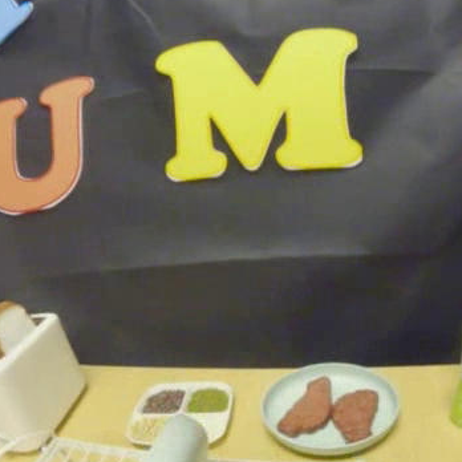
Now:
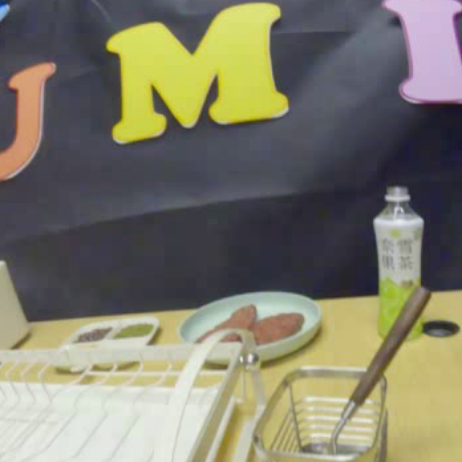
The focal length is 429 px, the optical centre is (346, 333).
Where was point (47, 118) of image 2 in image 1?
[87, 143]
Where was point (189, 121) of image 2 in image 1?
[252, 163]
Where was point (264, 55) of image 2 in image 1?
[339, 93]
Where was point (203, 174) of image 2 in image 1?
[267, 224]
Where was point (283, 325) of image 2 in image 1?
[361, 407]
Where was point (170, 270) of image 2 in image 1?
[230, 319]
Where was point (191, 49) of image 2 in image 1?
[256, 79]
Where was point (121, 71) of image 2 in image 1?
[174, 96]
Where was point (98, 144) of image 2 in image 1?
[148, 178]
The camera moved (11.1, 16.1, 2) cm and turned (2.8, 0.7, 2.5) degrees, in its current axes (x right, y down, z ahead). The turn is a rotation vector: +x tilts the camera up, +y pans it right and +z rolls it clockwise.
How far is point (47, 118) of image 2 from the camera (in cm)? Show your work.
Match in image 1: (87, 143)
Lens distortion: too large to triangulate
Depth: about 60.4 cm
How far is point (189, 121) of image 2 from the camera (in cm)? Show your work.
Match in image 1: (252, 163)
Lens distortion: too large to triangulate
Depth: about 66.1 cm
